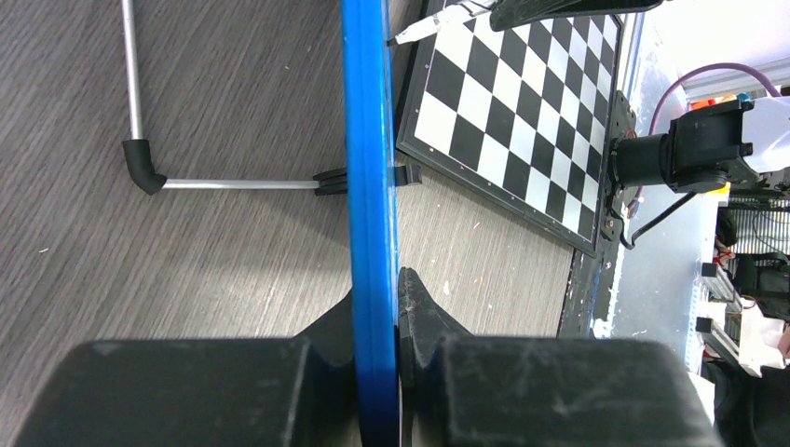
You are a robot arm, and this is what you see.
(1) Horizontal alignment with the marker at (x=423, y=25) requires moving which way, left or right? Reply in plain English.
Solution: The answer is right.
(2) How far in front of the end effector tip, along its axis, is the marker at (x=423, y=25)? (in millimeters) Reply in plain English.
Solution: Approx. 125 millimetres.
